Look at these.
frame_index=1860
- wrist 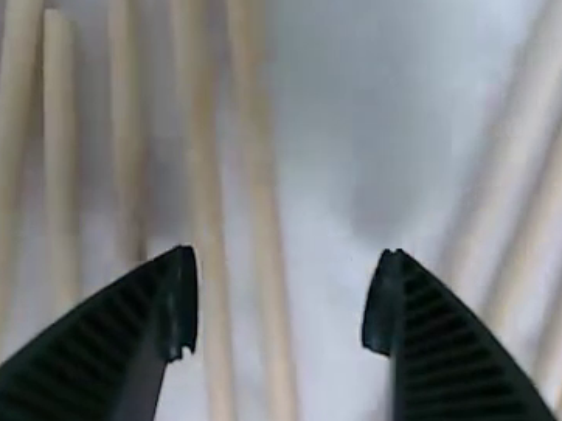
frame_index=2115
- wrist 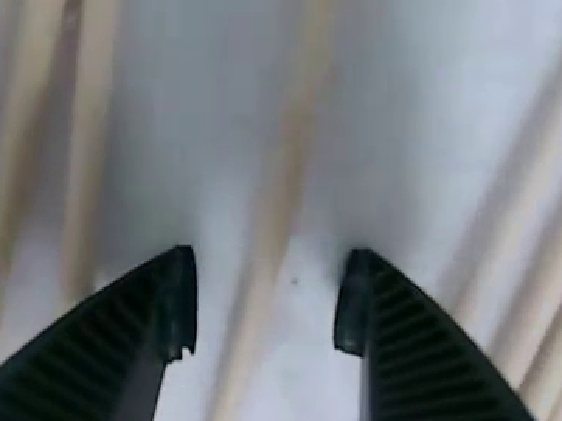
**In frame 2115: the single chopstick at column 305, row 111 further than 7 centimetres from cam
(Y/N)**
Y

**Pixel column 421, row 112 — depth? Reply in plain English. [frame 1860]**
I'd say 13.3 centimetres.

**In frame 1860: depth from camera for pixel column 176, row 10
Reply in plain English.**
12.3 centimetres.

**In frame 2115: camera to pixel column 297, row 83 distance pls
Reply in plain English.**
Pixel column 297, row 83 sits about 11.9 centimetres away.

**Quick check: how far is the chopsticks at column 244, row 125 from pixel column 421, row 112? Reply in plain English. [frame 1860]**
~3.4 centimetres

